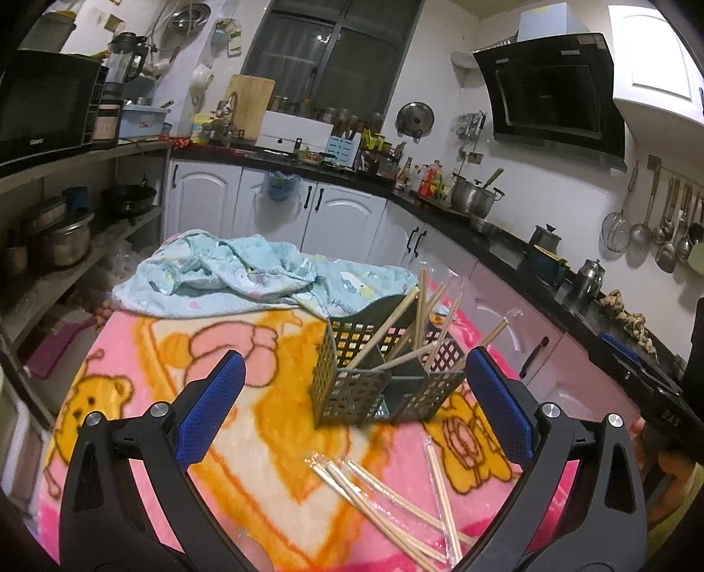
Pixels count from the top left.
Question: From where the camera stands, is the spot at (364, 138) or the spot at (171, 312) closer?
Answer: spot at (171, 312)

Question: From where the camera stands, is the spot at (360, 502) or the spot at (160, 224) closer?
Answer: spot at (360, 502)

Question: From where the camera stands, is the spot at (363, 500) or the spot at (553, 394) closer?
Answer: spot at (363, 500)

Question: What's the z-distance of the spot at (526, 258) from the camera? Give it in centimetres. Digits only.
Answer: 91.3

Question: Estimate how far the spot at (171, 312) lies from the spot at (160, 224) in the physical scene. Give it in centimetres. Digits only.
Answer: 117.8

